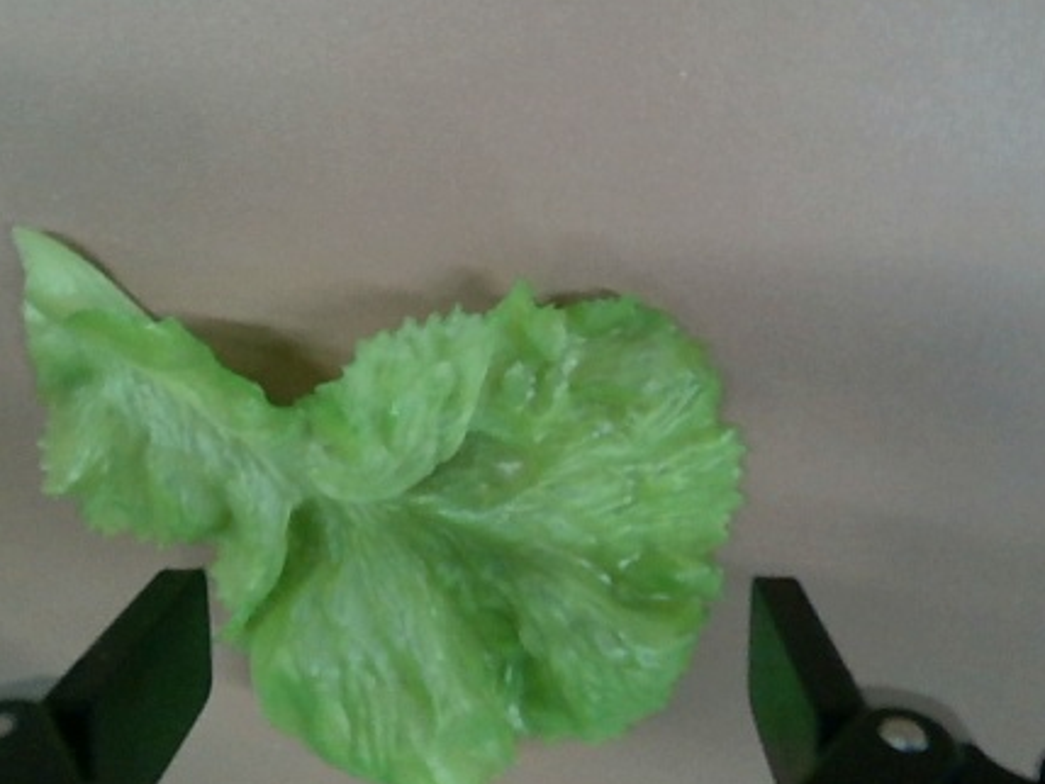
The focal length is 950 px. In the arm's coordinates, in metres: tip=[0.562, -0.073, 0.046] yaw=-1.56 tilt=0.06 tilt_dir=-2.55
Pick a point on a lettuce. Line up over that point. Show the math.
Lettuce: pixel (464, 541)
Going straight down, the gripper lands at: (490, 504)
Gap right in the picture ≈ -0.006 m
Gap up in the picture ≈ -0.010 m
Picture right, in the arm's axes = (cos(yaw), sin(yaw)) = (cos(-1.56), sin(-1.56)) = (0.011, -1.000)
Picture up, in the arm's axes = (-sin(yaw), cos(yaw)) = (1.000, 0.011)
Move = gap right * picture right + gap up * picture up = -0.006 * (0.011, -1.000) + (-0.010) * (1.000, 0.011) = (-0.010, 0.006) m
Target = tip + move = (0.562, -0.073) + (-0.010, 0.006) = (0.552, -0.067) m
Length of the move = sqrt((-0.010)^2 + 0.006^2) = 0.012 m
Lined up already (within 0.02 m)? 0.012 < 0.02, so yes
